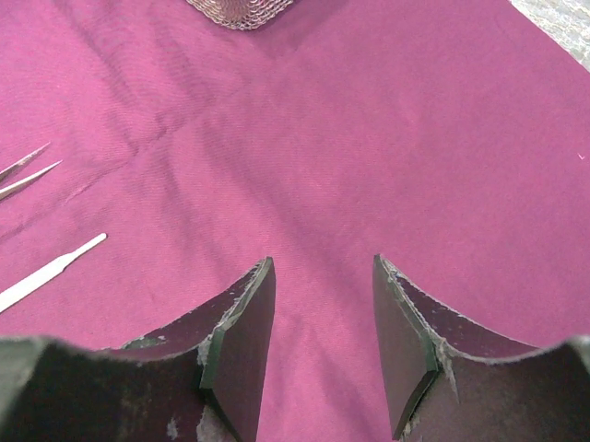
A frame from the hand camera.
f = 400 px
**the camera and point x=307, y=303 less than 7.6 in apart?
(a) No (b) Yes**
a

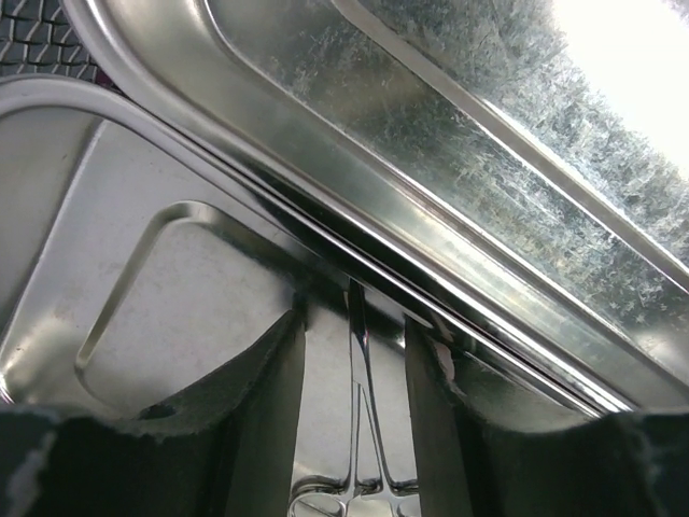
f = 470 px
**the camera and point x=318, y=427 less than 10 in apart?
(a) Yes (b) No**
a

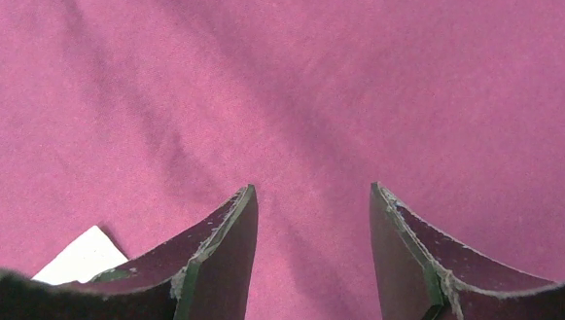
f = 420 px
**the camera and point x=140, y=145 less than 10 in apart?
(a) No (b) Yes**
b

